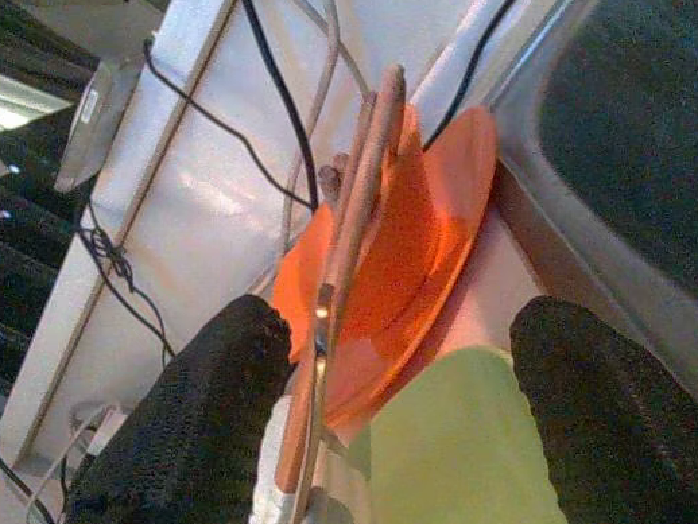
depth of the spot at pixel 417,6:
43.2 centimetres.
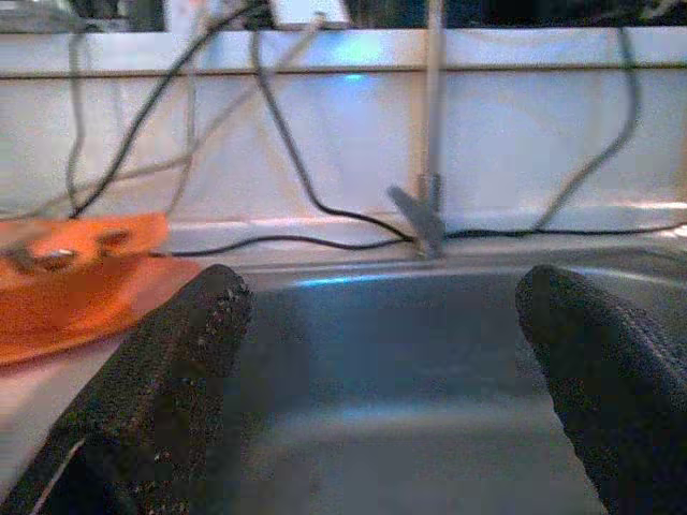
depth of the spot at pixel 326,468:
42.2 centimetres.
